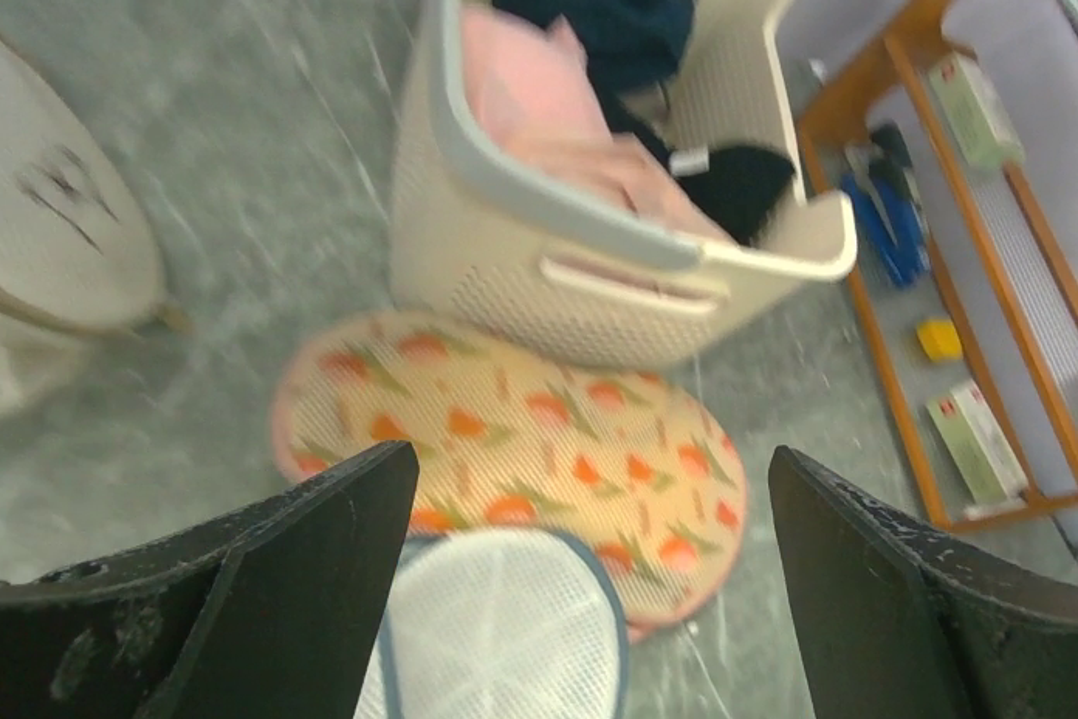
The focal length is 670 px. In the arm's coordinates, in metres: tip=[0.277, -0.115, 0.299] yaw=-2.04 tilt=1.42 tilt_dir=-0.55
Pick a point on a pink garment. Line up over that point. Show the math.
Pink garment: at (607, 166)
Where the gripper would land: (361, 626)
Error right in the image ≈ 0.082 m
Error up in the image ≈ 0.281 m
Image right, in the arm's axes = (cos(yaw), sin(yaw)) = (cos(-2.04), sin(-2.04)) = (-0.452, -0.892)
Image up, in the arm's axes = (-sin(yaw), cos(yaw)) = (0.892, -0.452)
Move = error right × image right + error up × image up = 0.082 × (-0.452, -0.892) + 0.281 × (0.892, -0.452) = (0.214, -0.200) m
Target = tip + move = (0.277, -0.115) + (0.214, -0.200) = (0.491, -0.315) m
Length of the move = √(0.214² + (-0.200)²) = 0.293 m
Lined up to begin with (within 0.02 m)? 0.293 ≥ 0.02, so no
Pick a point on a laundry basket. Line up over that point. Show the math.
Laundry basket: at (617, 293)
Where the gripper would land: (361, 626)
Error right in the image ≈ 0.087 m
Error up in the image ≈ 0.174 m
Image right, in the arm's axes = (cos(yaw), sin(yaw)) = (cos(-2.04), sin(-2.04)) = (-0.452, -0.892)
Image up, in the arm's axes = (-sin(yaw), cos(yaw)) = (0.892, -0.452)
Move = error right × image right + error up × image up = 0.087 × (-0.452, -0.892) + 0.174 × (0.892, -0.452) = (0.116, -0.156) m
Target = tip + move = (0.277, -0.115) + (0.116, -0.156) = (0.393, -0.271) m
Length of the move = √(0.116² + (-0.156)²) = 0.194 m
Lined up to begin with (within 0.02 m)? 0.194 ≥ 0.02, so no
